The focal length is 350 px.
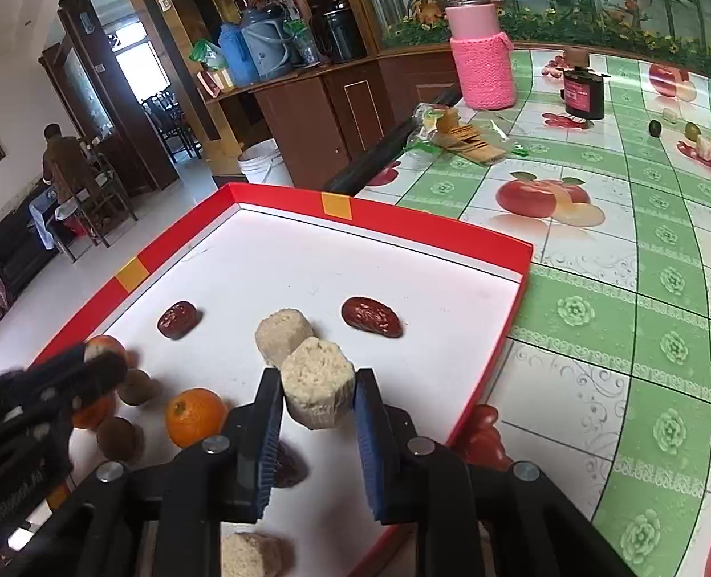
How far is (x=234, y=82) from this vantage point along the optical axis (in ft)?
4.844

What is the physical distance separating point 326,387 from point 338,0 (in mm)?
1617

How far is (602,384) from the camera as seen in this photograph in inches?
5.12

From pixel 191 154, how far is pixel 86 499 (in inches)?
171.81

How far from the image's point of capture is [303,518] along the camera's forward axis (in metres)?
0.118

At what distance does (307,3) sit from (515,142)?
1347 millimetres

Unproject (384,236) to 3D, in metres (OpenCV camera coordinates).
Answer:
(0.019, -0.034, 0.227)

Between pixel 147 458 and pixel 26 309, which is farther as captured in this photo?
pixel 26 309

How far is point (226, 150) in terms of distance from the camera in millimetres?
1947

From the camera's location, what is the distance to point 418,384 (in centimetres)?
15.4

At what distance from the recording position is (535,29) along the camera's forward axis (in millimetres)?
850

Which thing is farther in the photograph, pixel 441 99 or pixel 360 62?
pixel 360 62

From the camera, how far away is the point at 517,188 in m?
0.257

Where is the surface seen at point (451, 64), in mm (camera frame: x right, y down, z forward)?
(376, -819, 1068)

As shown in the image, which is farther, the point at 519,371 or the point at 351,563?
the point at 519,371

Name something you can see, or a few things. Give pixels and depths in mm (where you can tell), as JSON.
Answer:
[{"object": "worktop", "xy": [633, 269]}, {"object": "red-rimmed white tray", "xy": [426, 224], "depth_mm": 202}, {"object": "orange", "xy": [195, 417], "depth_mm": 133}, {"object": "pale cake block", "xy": [317, 380], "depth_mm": 108}]

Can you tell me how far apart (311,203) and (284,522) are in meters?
0.207

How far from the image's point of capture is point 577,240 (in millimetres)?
200
